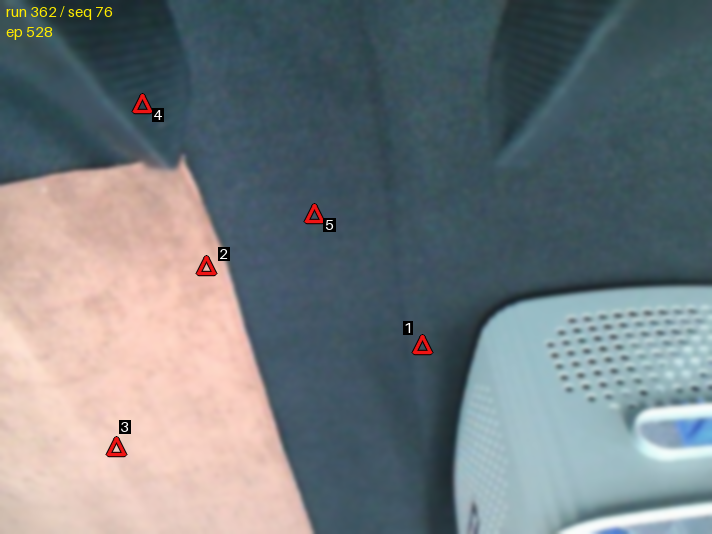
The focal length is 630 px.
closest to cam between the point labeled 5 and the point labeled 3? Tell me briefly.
The point labeled 5 is the nearer one.
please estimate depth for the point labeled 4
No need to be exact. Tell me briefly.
Around 99 mm.
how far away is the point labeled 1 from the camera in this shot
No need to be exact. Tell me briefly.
Looks like 503 mm.
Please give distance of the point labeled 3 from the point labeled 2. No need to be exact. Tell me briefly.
It comes to 230 mm.
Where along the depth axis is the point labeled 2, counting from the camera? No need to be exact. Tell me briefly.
It's about 444 mm away.
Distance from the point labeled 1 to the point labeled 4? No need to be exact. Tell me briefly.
Around 422 mm, point to point.
